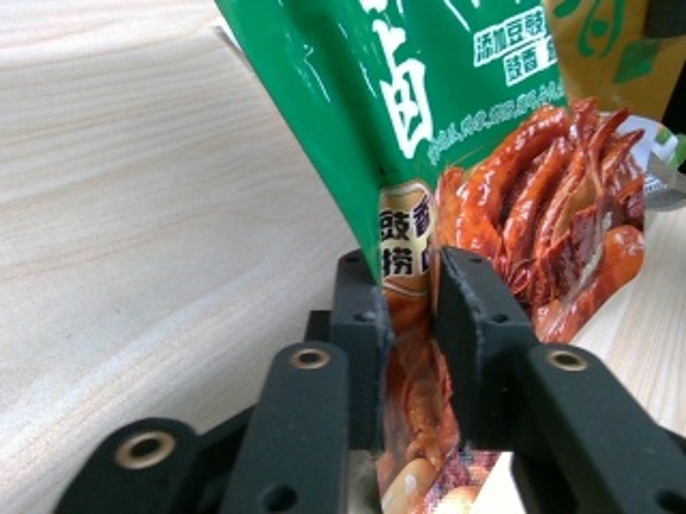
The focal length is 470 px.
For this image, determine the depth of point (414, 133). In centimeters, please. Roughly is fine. 9 cm
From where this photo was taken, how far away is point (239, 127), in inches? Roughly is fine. 8 in
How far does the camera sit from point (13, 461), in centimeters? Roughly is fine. 11 cm
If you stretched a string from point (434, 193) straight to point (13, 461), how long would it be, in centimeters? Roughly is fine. 11 cm
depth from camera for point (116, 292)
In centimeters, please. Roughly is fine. 14 cm
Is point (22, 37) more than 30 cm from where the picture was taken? nope
